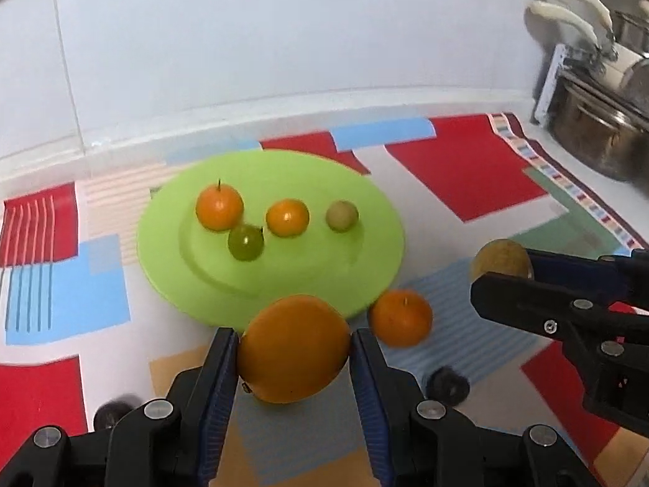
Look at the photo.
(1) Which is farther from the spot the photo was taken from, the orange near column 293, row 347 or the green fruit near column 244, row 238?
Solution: The green fruit is more distant.
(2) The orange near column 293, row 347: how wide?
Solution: Probably around 3.4 cm.
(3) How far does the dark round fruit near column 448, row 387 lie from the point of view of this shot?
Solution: Maybe 20.3 cm.
